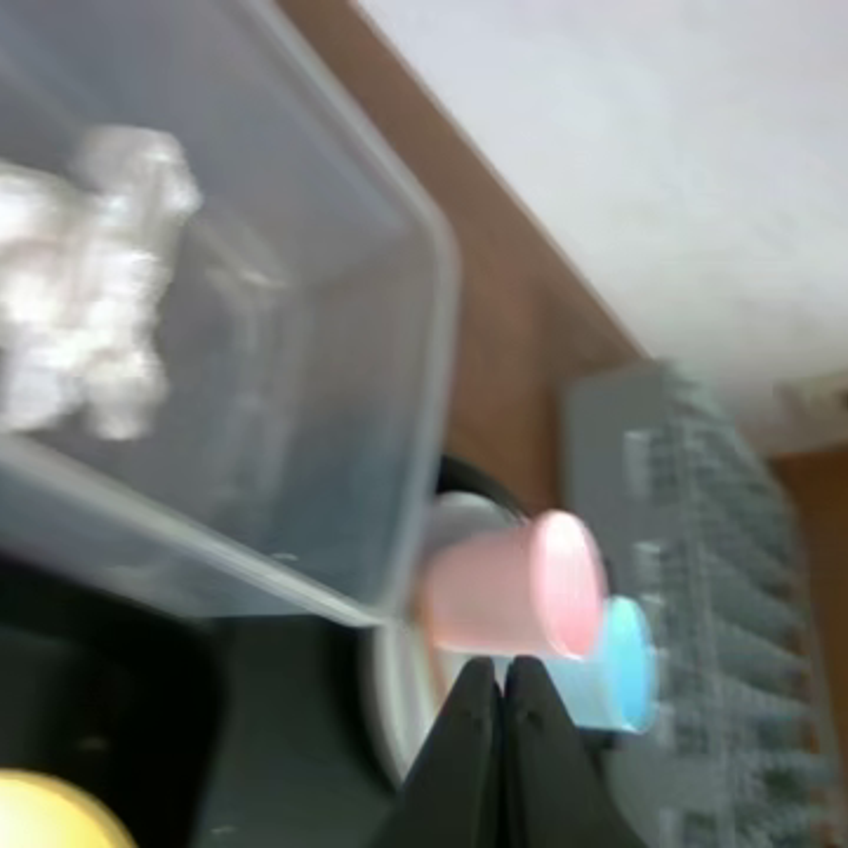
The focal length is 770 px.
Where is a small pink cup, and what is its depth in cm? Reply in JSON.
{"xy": [512, 597], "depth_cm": 36.8}
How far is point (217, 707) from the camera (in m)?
0.265
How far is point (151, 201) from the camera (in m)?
0.274
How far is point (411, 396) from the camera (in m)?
0.303
